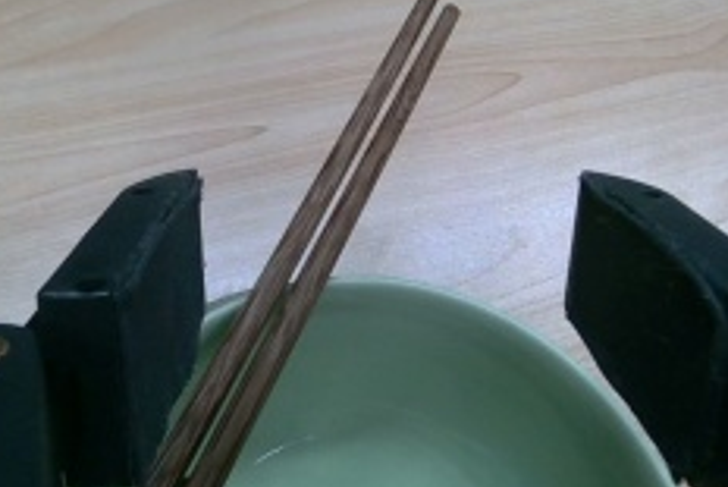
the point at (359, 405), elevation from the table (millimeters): 33
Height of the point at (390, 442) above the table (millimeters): 24
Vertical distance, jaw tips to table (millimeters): 100
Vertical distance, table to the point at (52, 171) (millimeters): 0
